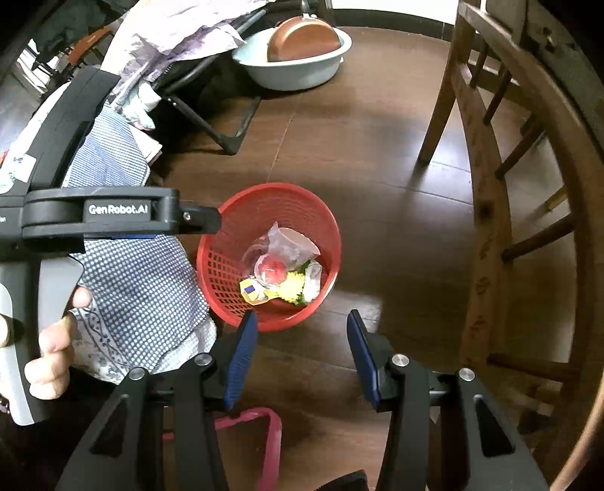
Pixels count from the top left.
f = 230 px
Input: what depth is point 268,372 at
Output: 43.1 cm
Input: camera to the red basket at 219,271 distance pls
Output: 35.2 cm
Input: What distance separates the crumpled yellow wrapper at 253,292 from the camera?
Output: 38.9 cm
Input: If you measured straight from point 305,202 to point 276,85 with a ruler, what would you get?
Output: 54.7 cm
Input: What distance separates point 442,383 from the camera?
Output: 6.6 cm
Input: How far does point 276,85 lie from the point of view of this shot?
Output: 59.3 cm
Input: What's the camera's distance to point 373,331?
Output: 41.5 cm
